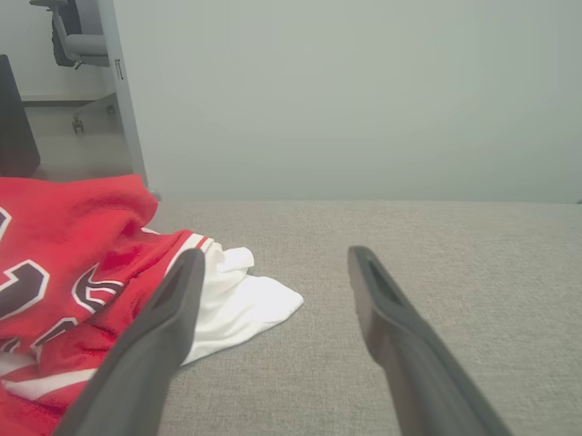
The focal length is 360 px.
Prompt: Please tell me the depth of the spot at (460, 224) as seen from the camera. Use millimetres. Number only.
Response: 399

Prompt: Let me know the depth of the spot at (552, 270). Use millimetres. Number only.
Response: 318

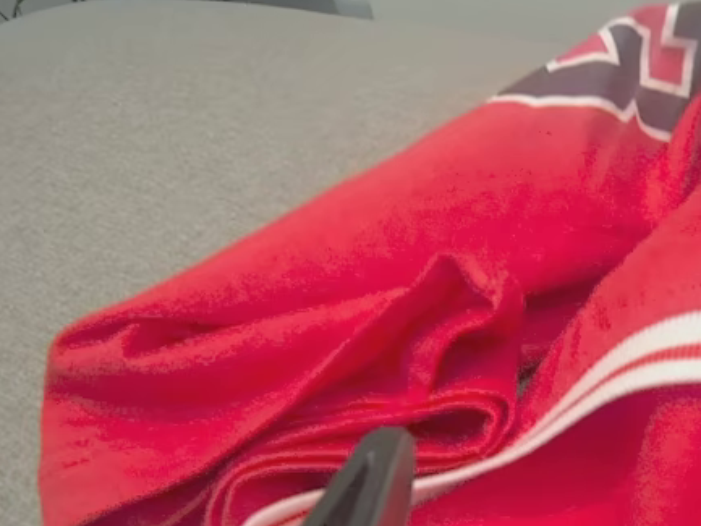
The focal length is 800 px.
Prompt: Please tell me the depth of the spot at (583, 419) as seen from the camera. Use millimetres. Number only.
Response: 127

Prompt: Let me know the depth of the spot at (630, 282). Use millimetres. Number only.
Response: 136

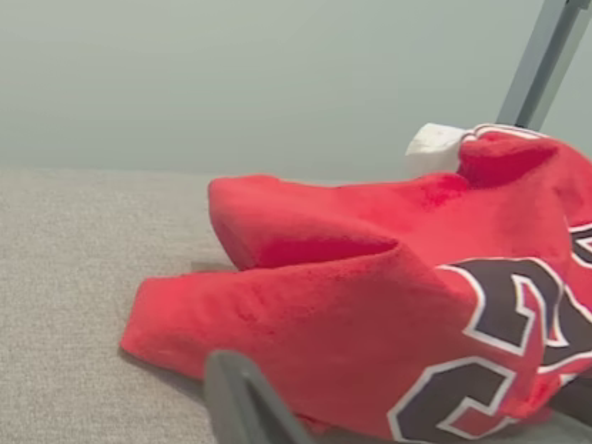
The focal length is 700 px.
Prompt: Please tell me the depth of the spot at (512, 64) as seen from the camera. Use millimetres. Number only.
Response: 902

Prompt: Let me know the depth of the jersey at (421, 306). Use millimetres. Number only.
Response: 235

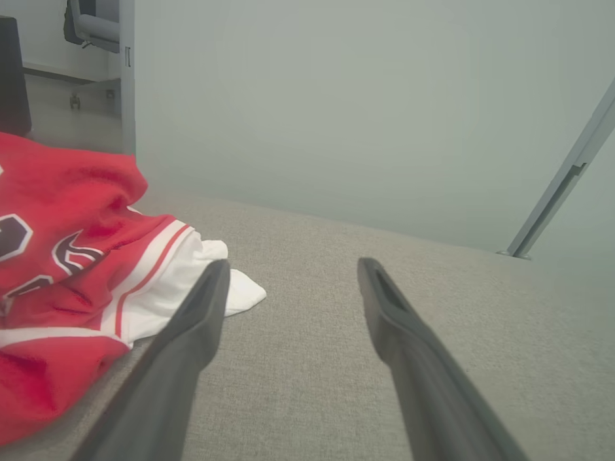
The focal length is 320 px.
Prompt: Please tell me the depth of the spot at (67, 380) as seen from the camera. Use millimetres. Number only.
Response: 152

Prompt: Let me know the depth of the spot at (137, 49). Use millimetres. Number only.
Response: 607

